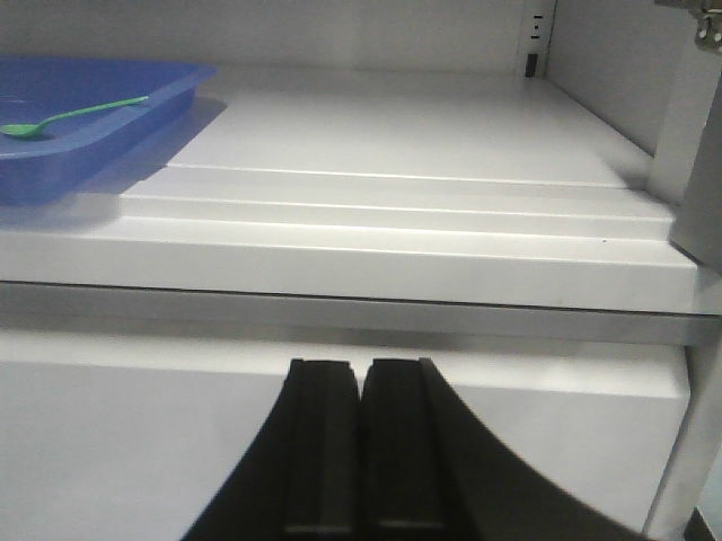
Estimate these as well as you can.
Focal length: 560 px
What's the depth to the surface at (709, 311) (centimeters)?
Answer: Around 23.8 cm
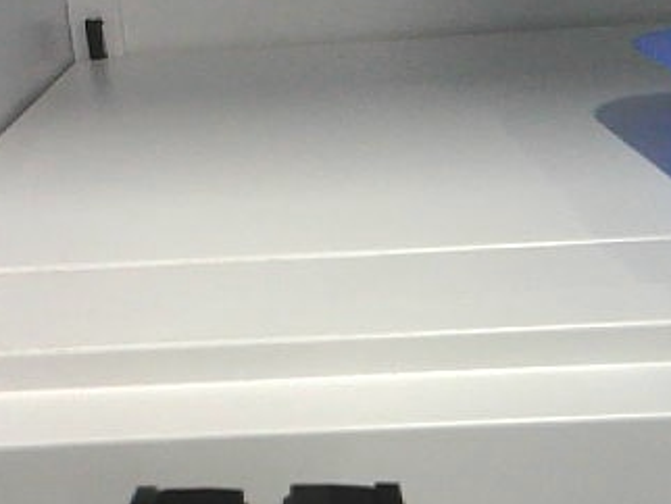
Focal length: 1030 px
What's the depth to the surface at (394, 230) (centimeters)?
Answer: Around 30.3 cm
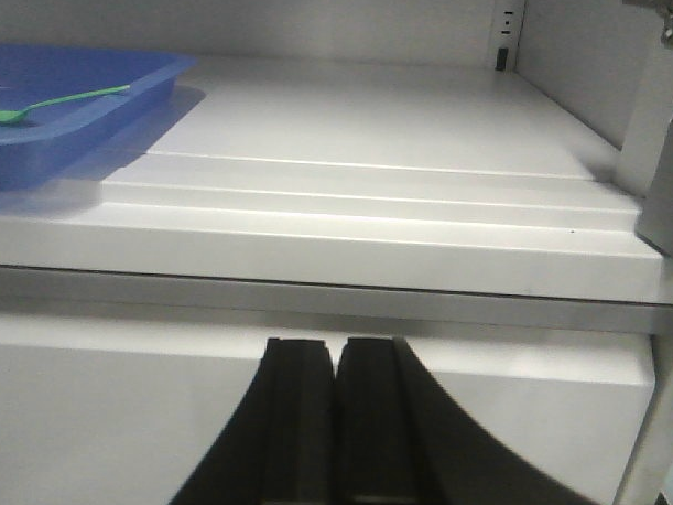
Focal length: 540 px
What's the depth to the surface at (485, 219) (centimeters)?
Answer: Around 25.4 cm
